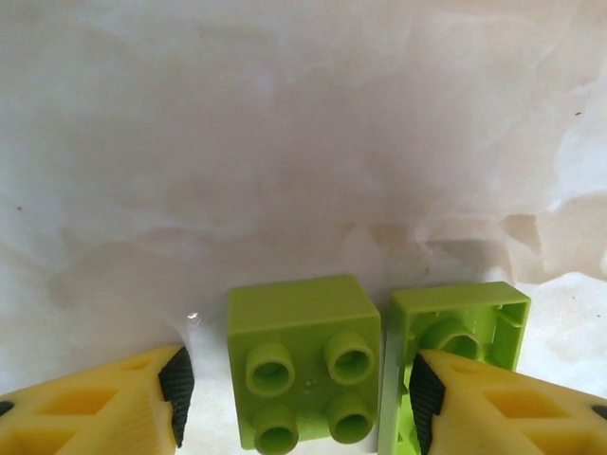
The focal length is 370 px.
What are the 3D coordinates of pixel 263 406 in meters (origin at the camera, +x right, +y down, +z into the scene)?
(-0.007, 0.037, 0.077)

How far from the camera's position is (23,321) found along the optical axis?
0.085 meters

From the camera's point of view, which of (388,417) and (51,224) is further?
(388,417)

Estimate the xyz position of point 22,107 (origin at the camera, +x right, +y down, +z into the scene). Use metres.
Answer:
(-0.053, -0.024, 0.071)

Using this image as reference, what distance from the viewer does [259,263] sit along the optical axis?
0.089 meters

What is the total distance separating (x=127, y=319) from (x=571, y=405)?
0.092 m

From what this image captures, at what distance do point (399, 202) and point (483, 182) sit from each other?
2.2 cm

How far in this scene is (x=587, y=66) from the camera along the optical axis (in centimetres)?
8.6

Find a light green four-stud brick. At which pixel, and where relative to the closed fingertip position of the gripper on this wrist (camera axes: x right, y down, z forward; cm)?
[303, 365], offset (0.1, -0.7, -1.8)

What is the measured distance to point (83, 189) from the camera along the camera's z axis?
0.078 meters

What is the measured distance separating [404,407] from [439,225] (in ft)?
0.158

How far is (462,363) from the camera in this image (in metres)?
0.081

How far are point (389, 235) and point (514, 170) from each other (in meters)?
0.035

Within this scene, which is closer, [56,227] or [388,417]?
[56,227]

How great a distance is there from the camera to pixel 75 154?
0.247ft

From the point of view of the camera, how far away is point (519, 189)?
0.094 meters

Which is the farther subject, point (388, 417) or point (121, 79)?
point (388, 417)

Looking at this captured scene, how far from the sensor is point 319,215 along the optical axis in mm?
88
